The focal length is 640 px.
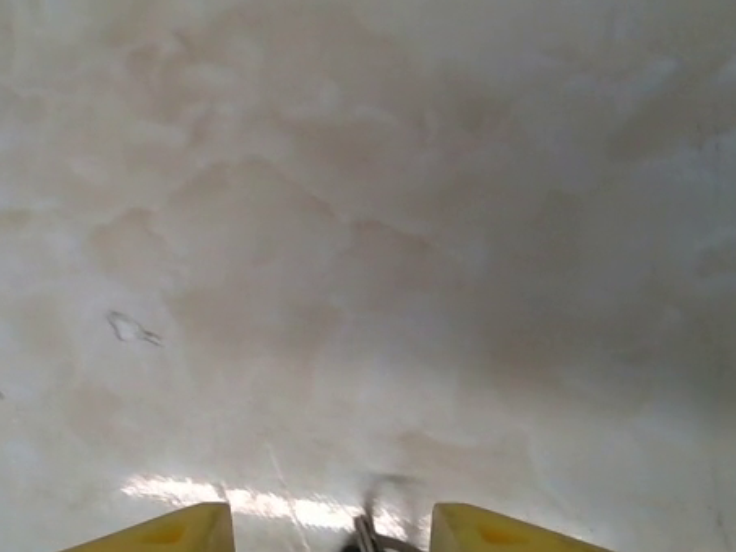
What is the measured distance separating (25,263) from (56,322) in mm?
18

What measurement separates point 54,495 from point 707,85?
0.614 feet

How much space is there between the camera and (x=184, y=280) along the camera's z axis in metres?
0.16

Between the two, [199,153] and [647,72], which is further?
[199,153]

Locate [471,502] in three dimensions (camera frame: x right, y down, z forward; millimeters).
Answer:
(24, 52, 145)

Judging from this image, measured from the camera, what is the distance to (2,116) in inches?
6.47

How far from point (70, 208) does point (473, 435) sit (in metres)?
0.12

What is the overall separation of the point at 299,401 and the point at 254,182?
0.05 m

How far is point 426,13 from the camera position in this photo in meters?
0.14

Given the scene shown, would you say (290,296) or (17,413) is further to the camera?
(17,413)

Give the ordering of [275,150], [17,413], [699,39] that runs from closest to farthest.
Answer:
[699,39] < [275,150] < [17,413]

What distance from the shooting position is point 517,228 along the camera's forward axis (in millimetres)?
139

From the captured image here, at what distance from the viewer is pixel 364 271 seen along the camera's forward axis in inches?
5.77

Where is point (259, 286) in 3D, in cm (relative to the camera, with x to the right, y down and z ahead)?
(-2.6, 0.3, 15.2)

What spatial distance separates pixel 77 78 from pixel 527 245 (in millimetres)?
118

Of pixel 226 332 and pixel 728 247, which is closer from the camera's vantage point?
pixel 728 247

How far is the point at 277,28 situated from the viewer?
0.15m

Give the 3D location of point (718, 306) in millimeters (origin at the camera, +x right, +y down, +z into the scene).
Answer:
(70, 6, 131)

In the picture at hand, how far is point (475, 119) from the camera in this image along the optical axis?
0.454 feet

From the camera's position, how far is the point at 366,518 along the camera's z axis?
0.497 feet

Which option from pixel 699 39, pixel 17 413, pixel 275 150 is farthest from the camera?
pixel 17 413

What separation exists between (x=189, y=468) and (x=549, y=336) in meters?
0.10

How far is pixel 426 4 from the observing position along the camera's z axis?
0.455ft
